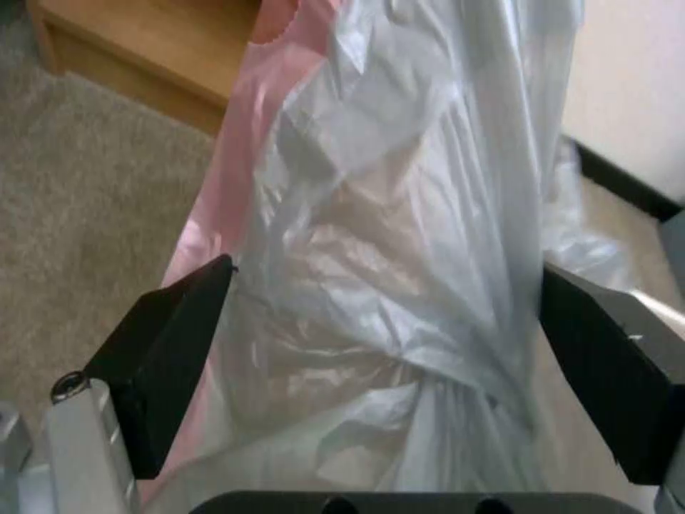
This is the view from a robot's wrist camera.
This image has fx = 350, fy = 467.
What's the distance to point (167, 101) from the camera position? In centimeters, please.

approx. 43.6 centimeters

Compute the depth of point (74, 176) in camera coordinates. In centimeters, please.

approx. 38.1 centimeters

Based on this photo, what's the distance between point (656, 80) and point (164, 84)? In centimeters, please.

approx. 86.3 centimeters

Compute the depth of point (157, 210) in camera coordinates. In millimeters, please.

approx. 401 millimeters

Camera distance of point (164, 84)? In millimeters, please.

approx. 421 millimeters

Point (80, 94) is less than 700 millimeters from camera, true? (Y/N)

Y

